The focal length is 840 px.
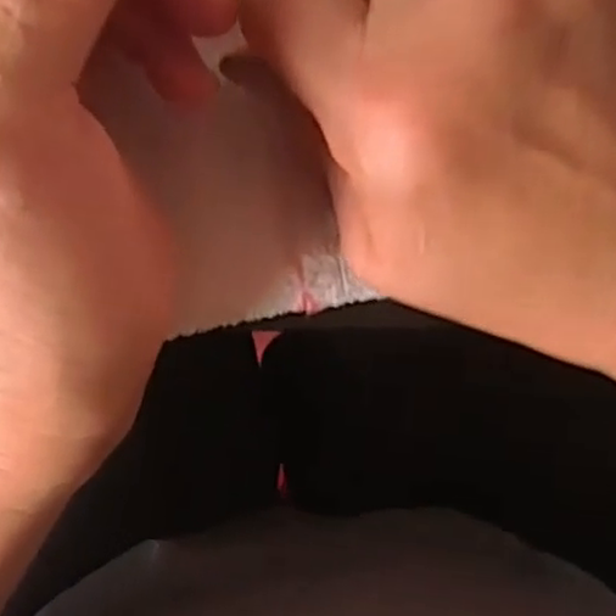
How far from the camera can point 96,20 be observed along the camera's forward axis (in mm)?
140

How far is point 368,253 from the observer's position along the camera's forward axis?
18.1 cm

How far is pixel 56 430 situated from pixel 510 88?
0.11 metres

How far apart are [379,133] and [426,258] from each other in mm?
29

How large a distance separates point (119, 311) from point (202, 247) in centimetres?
6.1

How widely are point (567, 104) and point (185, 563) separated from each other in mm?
240

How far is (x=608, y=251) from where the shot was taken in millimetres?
176

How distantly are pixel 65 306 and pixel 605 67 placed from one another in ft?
0.37

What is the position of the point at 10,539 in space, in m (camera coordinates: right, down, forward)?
(-0.067, 0.052, 0.180)

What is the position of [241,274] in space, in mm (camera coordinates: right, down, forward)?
(-18, -8, 212)

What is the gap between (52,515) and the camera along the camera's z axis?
18.4 centimetres

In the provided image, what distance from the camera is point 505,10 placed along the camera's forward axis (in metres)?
0.16

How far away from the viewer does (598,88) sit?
6.74 inches

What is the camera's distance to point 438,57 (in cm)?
15.9

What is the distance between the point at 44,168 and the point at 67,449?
2.36 inches

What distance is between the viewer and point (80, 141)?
0.465ft

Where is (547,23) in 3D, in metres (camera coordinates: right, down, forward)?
(0.044, -0.053, 0.163)

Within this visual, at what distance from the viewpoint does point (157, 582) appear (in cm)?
31.7
